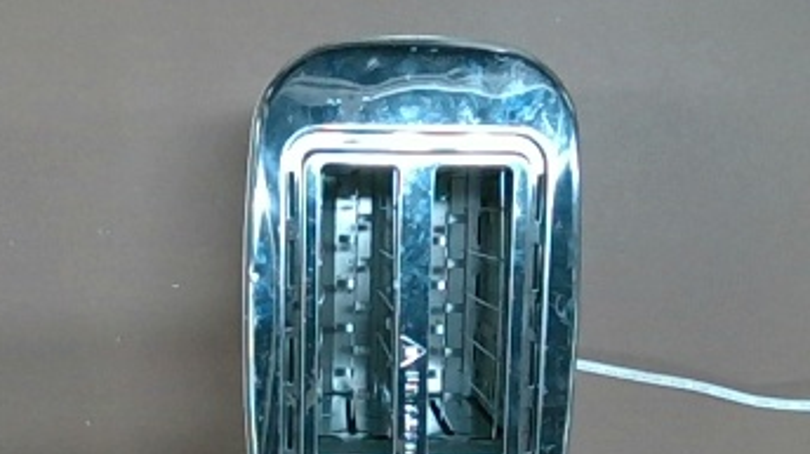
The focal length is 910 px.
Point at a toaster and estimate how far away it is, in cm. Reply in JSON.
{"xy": [420, 325], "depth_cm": 41.7}
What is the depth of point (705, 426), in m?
0.609
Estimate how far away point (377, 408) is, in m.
0.439
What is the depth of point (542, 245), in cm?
41.8
